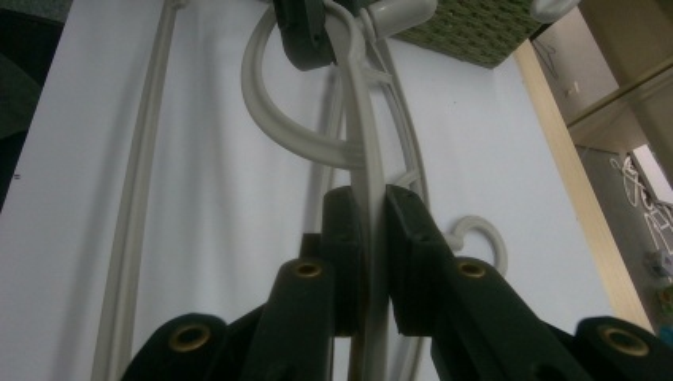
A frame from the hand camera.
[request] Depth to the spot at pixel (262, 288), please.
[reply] Roughly 225 millimeters.
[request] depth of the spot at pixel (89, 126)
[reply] Roughly 223 millimeters.
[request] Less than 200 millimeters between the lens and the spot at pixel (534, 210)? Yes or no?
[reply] No.
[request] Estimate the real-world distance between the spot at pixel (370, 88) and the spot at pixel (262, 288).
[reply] Roughly 217 millimeters.
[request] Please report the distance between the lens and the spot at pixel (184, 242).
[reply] Roughly 217 millimeters.
